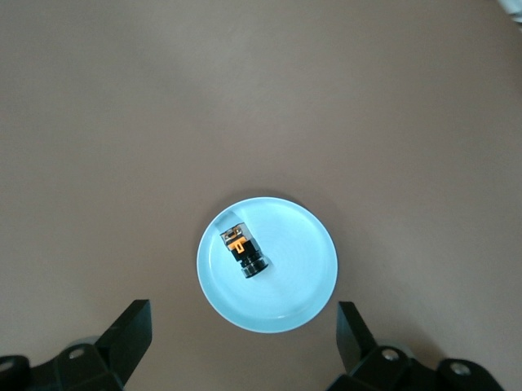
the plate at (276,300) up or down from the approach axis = down
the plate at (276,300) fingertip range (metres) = 0.285
